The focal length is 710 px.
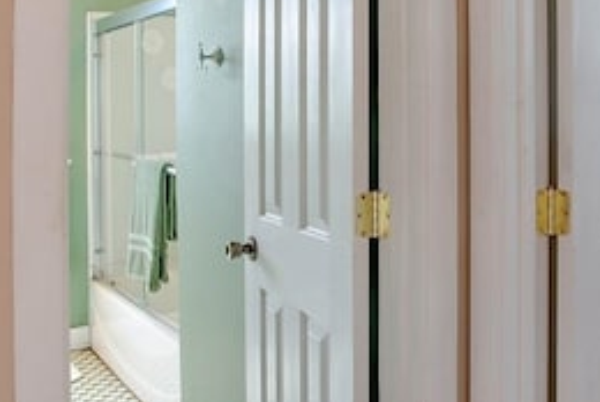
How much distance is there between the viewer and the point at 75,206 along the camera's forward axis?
4.03 metres

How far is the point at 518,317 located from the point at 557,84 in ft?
1.46

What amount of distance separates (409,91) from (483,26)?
18cm

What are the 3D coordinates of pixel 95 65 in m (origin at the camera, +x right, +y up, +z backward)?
(-1.11, 0.75, -3.91)

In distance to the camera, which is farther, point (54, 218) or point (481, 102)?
point (481, 102)

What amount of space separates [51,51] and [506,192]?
810 mm

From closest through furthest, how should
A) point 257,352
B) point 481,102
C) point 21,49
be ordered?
point 21,49
point 481,102
point 257,352

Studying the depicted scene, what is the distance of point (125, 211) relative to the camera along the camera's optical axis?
3910 millimetres

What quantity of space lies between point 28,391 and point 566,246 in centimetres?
93

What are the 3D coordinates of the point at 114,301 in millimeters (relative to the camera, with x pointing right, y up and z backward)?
(-918, -483, -3723)

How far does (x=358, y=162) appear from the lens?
136cm

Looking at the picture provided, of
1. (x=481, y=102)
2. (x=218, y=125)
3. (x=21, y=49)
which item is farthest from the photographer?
(x=218, y=125)

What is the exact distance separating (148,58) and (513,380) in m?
2.77

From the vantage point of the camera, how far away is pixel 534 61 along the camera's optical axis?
1260 millimetres

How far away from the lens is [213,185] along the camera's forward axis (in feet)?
7.70

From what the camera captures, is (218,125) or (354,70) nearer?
(354,70)

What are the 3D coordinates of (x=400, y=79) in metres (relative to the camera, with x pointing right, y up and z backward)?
(0.19, 0.23, -1.31)

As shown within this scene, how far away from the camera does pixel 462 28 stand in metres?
1.30

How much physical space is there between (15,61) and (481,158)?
81 centimetres

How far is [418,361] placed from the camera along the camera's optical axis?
135 centimetres

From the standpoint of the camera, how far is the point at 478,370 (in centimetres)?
137

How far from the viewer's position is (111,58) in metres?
3.86

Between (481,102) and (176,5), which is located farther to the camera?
(176,5)
